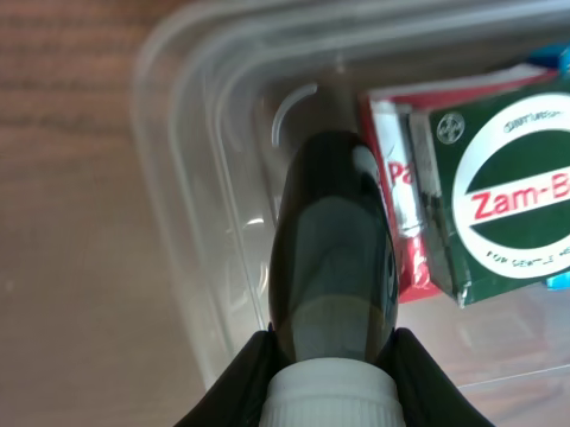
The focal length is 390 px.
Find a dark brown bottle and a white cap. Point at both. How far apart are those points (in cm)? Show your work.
Dark brown bottle: at (334, 280), depth: about 8.4 cm
White cap: at (328, 392), depth: about 6.7 cm
Gap in the image plane: about 1.7 cm
Depth gap = 8.4 - 6.7 = 1.7 cm
Total distance = sqrt(gap in the image plane^2 + depth gap^2) = sqrt(1.7^2 + 1.7^2) = 2.4 cm
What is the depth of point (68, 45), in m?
0.155
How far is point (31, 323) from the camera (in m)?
0.189
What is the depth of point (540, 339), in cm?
21.8
